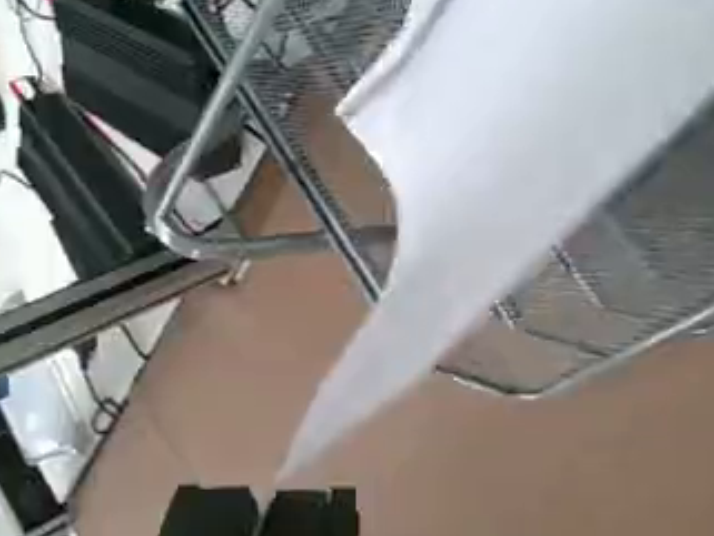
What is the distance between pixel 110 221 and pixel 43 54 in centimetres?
28.1

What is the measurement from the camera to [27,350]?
29.69 inches

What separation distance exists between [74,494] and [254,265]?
1.051 meters

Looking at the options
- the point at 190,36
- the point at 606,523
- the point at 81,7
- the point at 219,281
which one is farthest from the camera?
the point at 219,281

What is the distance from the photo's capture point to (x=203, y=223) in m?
0.926

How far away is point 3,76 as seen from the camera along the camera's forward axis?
1229 millimetres

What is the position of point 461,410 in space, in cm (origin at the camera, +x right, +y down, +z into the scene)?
(8.2, 11.3, 69.1)

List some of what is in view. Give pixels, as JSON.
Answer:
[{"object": "paper", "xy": [646, 16]}]

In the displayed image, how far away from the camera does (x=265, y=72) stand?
42.9 cm

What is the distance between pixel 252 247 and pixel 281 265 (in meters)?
0.428

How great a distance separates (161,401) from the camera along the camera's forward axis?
3.820ft

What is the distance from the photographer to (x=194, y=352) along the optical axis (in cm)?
103.0

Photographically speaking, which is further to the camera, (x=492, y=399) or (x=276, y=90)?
(x=492, y=399)

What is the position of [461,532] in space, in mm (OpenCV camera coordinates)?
(90, 230, 752)

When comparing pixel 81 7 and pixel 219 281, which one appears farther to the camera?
pixel 219 281

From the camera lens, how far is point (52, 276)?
1385mm

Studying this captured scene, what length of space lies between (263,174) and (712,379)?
1.455ft

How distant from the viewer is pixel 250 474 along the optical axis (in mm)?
1039
